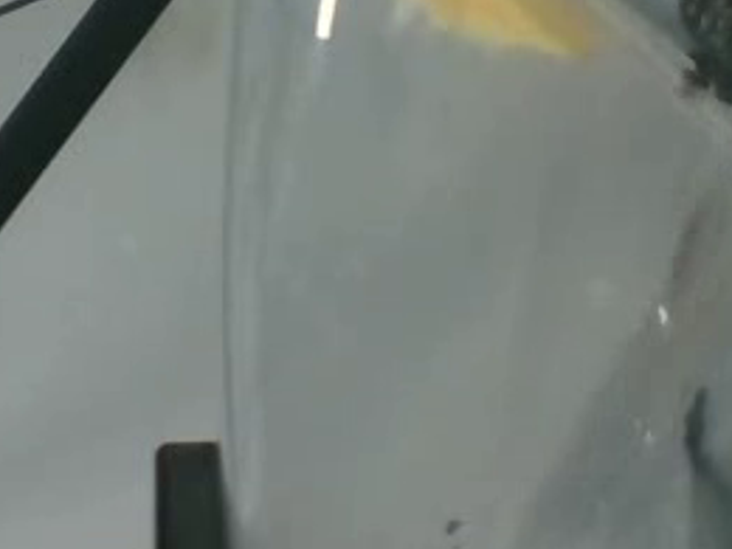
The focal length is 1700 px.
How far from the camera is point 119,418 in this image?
135.6 cm

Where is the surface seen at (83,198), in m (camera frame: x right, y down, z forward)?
(-0.273, -0.073, 1.628)

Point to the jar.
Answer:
[516, 243]

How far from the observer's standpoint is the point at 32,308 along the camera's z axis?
1.566 meters

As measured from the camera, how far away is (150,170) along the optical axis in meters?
1.564

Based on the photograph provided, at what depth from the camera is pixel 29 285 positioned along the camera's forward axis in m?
1.597

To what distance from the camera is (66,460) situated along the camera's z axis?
54.15 inches

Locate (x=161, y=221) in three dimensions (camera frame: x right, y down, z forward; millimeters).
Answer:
(-180, -47, 1496)

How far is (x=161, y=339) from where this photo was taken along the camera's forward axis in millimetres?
1383

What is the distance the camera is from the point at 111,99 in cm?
171.3

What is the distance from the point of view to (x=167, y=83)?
1.648m
